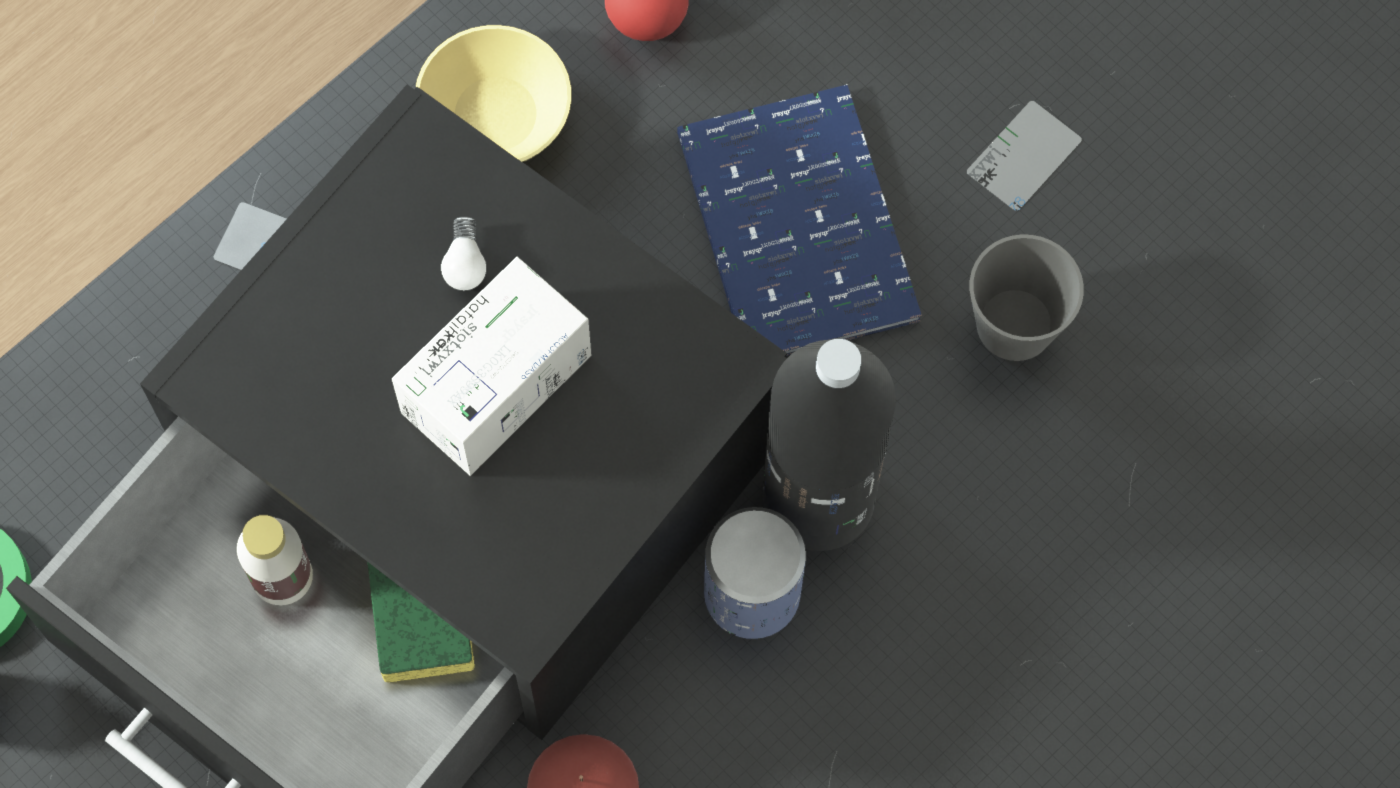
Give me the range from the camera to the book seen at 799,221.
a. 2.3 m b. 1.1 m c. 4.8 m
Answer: a
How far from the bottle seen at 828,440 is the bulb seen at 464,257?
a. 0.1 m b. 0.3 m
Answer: b
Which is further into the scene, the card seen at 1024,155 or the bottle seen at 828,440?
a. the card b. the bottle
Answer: a
